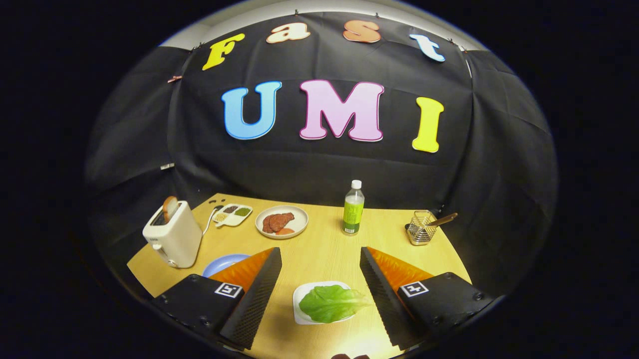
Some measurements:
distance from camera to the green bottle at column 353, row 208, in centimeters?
50.0
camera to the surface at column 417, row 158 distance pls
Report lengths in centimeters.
69.6
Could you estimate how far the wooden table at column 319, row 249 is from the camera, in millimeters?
475
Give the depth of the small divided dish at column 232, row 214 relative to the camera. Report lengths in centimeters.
61.4
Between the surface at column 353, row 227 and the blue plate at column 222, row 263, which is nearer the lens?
blue plate at column 222, row 263
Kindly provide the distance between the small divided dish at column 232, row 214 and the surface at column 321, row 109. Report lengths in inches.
25.4
